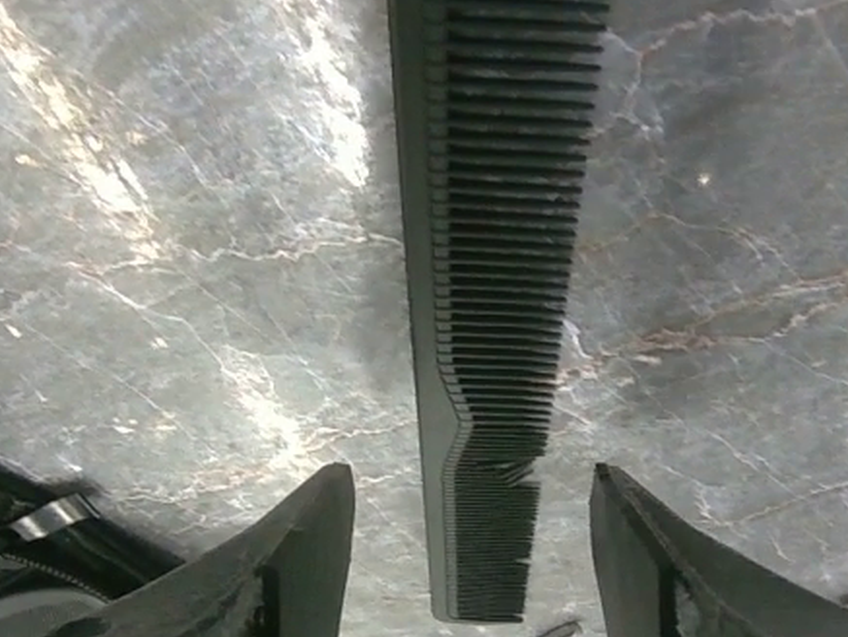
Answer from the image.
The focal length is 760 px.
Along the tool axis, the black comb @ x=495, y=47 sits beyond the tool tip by 19 mm.
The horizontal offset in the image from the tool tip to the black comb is 4 mm to the right.
